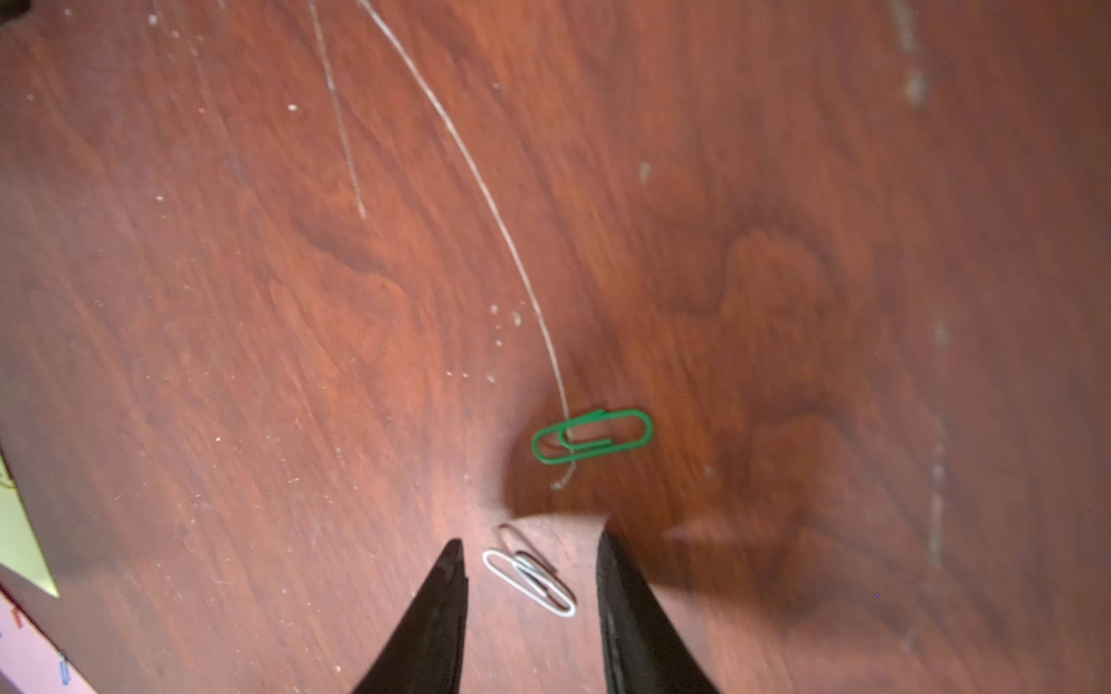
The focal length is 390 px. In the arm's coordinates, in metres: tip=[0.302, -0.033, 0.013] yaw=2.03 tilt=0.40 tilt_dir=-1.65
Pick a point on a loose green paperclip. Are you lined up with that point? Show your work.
Loose green paperclip: pixel (592, 435)
Spot straight below the gripper: (547, 544)
Error right in the picture ≈ 0.011 m
Error up in the picture ≈ 0.030 m
Picture right, in the arm's axes = (cos(yaw), sin(yaw)) = (cos(2.03), sin(2.03)) = (-0.443, 0.896)
Picture up, in the arm's axes = (-sin(yaw), cos(yaw)) = (-0.896, -0.443)
Move = error right × picture right + error up × picture up = 0.011 × (-0.443, 0.896) + 0.030 × (-0.896, -0.443) = (-0.032, -0.003) m
Goal = tip + move = (0.302, -0.033) + (-0.032, -0.003) = (0.270, -0.036) m
Distance to move = √((-0.032)² + (-0.003)²) = 0.032 m
Lined up (within 0.02 m)? 0.032 ≥ 0.02, so no
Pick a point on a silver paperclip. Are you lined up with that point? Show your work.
Silver paperclip: pixel (528, 580)
Spot straight below the gripper: (547, 544)
Error right in the picture ≈ -0.005 m
Error up in the picture ≈ -0.013 m
Picture right, in the arm's axes = (cos(yaw), sin(yaw)) = (cos(2.03), sin(2.03)) = (-0.443, 0.896)
Picture up, in the arm's axes = (-sin(yaw), cos(yaw)) = (-0.896, -0.443)
Move = error right × picture right + error up × picture up = -0.005 × (-0.443, 0.896) + (-0.013) × (-0.896, -0.443) = (0.014, 0.001) m
Goal = tip + move = (0.302, -0.033) + (0.014, 0.001) = (0.316, -0.032) m
Distance to move = √(0.014² + 0.001²) = 0.014 m
Lined up (within 0.02 m)? 0.014 < 0.02, so yes
